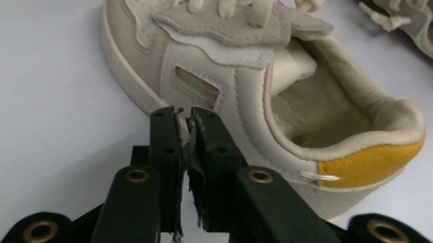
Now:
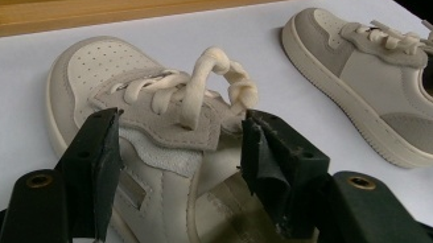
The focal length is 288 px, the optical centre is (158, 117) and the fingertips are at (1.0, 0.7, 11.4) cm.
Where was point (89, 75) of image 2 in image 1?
out of view
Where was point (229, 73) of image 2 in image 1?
out of view
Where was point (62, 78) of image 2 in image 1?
[119, 4]
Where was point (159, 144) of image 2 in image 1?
[229, 44]
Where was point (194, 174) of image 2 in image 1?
[268, 67]
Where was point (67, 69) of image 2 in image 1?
out of view
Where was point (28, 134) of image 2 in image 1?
[89, 64]
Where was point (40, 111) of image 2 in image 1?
[97, 43]
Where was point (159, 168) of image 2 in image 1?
[232, 65]
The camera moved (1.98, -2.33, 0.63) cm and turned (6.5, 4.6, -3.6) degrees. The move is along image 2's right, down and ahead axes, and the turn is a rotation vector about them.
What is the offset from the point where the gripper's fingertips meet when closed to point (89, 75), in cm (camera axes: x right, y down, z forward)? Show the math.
Same point in image 1: out of view, so can't triangulate
Depth by eye ~ 14.2 cm
Right of the camera = (x - centre x) * depth / focal length = (89 - 158) * 14.2 / 288 = -3.4 cm
Down from the camera = (y - centre y) * depth / focal length = (75 - 117) * 14.2 / 288 = -2.1 cm
From the fingertips = (right, down, depth) - fingertips = (-3.4, -2.1, 14.2) - (1.0, 0.7, 11.4) = (-4.4, -2.8, 2.8) cm
Would the fingertips close on that exact spot? no
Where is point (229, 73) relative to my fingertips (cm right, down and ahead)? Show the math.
Same point in image 1: out of view, so can't triangulate
Depth by eye ~ 10.0 cm
Right of the camera = (x - centre x) * depth / focal length = (229 - 158) * 10.0 / 288 = 2.5 cm
Down from the camera = (y - centre y) * depth / focal length = (73 - 117) * 10.0 / 288 = -1.5 cm
From the fingertips = (right, down, depth) - fingertips = (2.5, -1.5, 10.0) - (1.0, 0.7, 11.4) = (1.5, -2.2, -1.4) cm
Would the fingertips close on that exact spot? no
